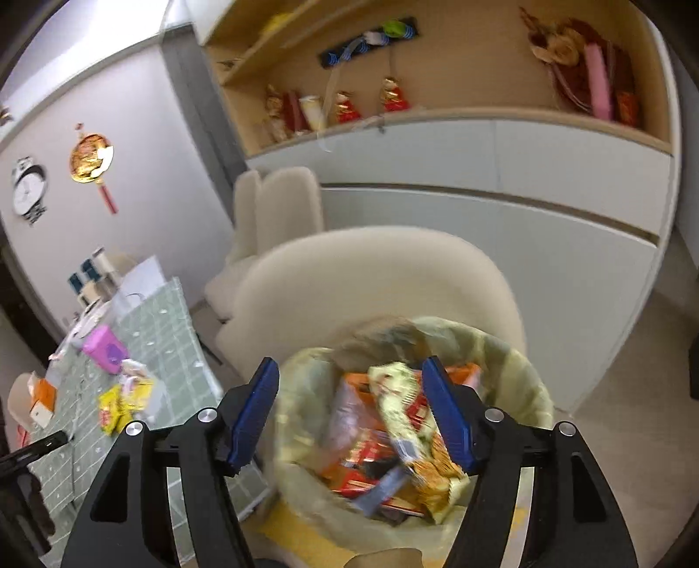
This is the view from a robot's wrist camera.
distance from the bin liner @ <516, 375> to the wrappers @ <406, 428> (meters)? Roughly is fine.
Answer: The 3D distance between the bin liner @ <516, 375> and the wrappers @ <406, 428> comes to 0.10 m.
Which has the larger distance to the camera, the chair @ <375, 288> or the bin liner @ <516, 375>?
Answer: Given the chair @ <375, 288> and the bin liner @ <516, 375>, the farther one from the lens is the chair.
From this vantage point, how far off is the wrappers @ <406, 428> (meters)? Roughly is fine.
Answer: The distance between the camera and the wrappers @ <406, 428> comes out to 0.18 m.
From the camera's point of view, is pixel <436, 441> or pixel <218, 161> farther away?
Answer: Comparing how far pixel <218, 161> and pixel <436, 441> are from the camera, the farther is pixel <218, 161>.
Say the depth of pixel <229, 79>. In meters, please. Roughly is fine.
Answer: In this image, the depth of pixel <229, 79> is roughly 0.93 m.
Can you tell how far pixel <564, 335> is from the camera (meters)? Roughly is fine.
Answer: Pixel <564, 335> appears at a camera distance of 0.59 m.
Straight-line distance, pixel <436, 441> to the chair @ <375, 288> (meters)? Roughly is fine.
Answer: The distance of pixel <436, 441> from the chair @ <375, 288> is about 0.17 m.
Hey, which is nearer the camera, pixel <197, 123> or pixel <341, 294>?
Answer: Comparing pixel <197, 123> with pixel <341, 294>, the nearer to the camera is pixel <341, 294>.
